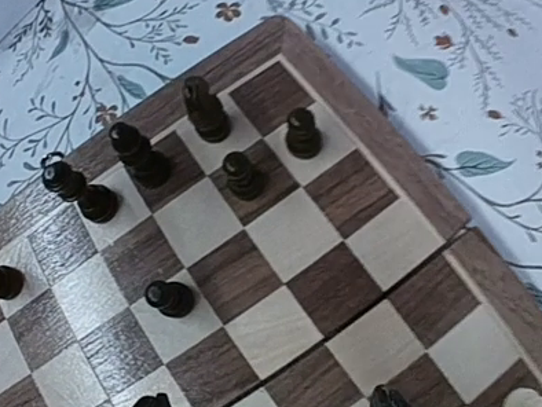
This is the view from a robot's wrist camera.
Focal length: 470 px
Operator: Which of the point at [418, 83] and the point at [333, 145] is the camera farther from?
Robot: point at [418, 83]
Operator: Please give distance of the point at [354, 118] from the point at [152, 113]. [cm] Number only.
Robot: 9.8
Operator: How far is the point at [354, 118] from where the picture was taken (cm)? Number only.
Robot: 21.0
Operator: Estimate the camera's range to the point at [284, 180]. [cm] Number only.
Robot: 20.5
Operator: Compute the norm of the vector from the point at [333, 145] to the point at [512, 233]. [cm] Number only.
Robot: 10.1
